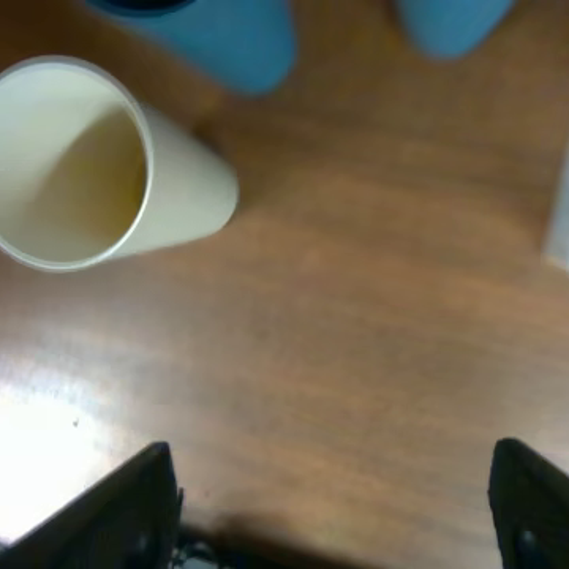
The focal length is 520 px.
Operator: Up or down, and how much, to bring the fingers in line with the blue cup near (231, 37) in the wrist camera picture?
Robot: 2.8 inches up
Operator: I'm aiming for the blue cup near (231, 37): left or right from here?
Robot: left
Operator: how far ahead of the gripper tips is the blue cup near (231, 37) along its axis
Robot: around 8.6 inches
